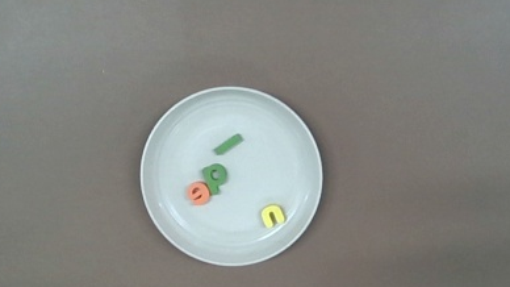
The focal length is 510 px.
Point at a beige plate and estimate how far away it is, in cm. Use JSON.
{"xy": [179, 229], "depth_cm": 58.2}
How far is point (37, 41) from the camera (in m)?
0.550
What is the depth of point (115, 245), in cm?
60.2
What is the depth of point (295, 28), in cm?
54.2
